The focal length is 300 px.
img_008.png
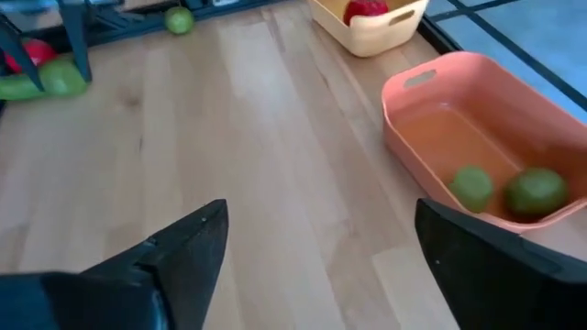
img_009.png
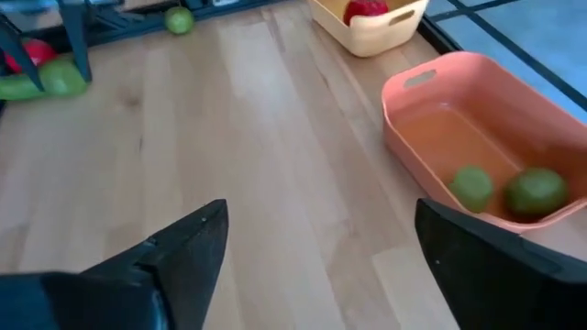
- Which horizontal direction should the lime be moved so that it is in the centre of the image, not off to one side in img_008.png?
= left
